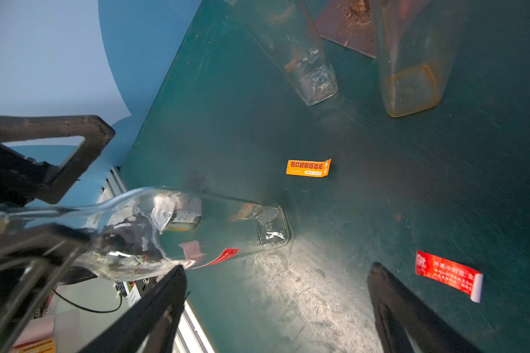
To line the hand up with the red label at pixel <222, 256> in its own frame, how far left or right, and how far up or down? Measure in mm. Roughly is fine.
left: 43, down: 51
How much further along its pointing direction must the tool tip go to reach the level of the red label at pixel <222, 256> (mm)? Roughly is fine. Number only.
56
